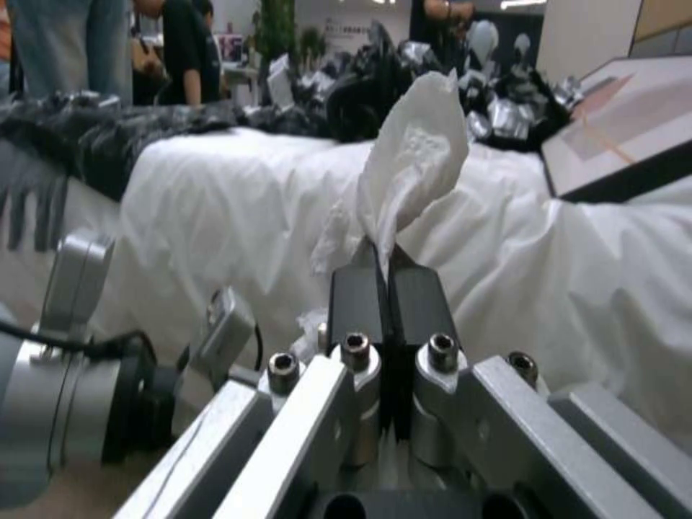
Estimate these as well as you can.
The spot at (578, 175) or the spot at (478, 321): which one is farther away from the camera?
the spot at (578, 175)

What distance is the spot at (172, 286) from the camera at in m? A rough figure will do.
roughly 0.48m

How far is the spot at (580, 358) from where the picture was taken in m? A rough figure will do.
roughly 0.38m

